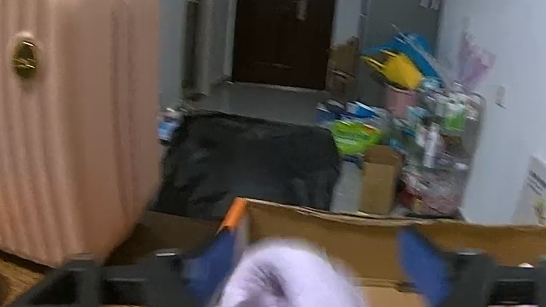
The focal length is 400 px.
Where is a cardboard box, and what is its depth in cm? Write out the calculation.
Location: (381, 161)
Edges: (362, 178), (396, 181)
Span in the image = √((396 - 362)² + (181 - 178)²) = 34 px
Physical span ≈ 16.8 cm
Distance = focal length × physical span / span in the image = 400 × 16.8 / 34 = 197.6 cm
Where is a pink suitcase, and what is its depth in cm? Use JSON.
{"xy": [30, 71], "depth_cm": 19.6}
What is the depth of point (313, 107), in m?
3.92
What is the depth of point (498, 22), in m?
1.63
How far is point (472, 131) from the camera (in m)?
1.80
